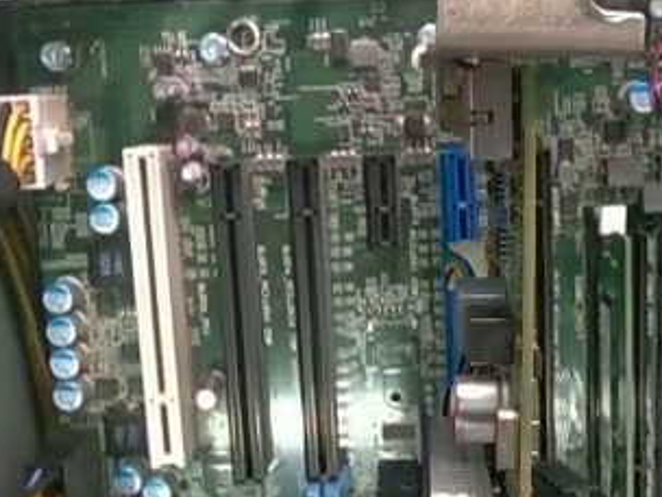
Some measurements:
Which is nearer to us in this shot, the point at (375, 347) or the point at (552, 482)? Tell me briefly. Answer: the point at (552, 482)
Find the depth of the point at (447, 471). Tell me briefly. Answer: It's about 12.9 centimetres away.
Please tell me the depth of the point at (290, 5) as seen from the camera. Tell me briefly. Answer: It's 22.9 centimetres away.
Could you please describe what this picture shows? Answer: The picture shows a close view of a green computer circuit board with several expansion slots, cylindrical capacitors and cables.
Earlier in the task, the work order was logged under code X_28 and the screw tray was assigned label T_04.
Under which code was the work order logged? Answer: The work order was logged under code X_28.
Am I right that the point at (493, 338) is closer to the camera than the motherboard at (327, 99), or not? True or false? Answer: True
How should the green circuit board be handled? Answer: By its edges, with antistatic precautions.
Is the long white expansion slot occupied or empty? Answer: The long white expansion slot is empty.
